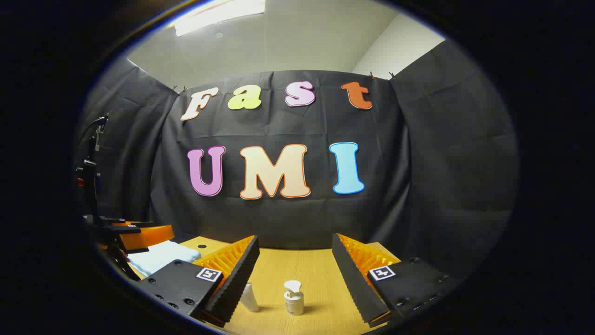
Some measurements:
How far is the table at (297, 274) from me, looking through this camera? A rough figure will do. About 51 centimeters from the camera.
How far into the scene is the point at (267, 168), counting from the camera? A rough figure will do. Depth: 84 centimeters.
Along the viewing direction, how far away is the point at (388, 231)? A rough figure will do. Around 78 centimeters.
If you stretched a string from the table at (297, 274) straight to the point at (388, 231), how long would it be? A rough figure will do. It's about 65 centimeters.
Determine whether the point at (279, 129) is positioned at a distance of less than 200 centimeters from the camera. Yes.
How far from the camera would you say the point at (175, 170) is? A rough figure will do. Roughly 85 centimeters from the viewpoint.
